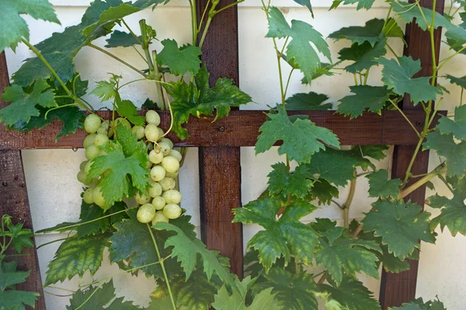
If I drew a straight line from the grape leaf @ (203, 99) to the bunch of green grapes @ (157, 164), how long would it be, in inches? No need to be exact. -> 5 inches
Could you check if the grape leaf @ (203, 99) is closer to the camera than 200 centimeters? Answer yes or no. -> yes
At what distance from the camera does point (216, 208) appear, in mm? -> 1130 millimeters
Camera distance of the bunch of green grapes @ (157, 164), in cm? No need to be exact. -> 103 centimeters
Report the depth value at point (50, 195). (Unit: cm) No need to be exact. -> 117 centimeters
